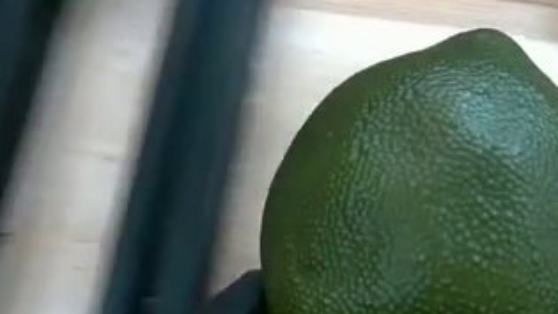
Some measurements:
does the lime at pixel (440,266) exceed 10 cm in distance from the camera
No

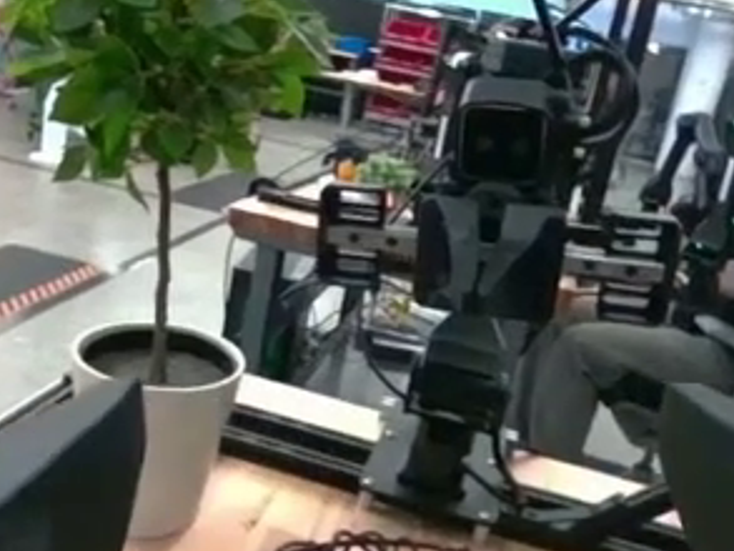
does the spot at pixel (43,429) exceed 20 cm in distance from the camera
No

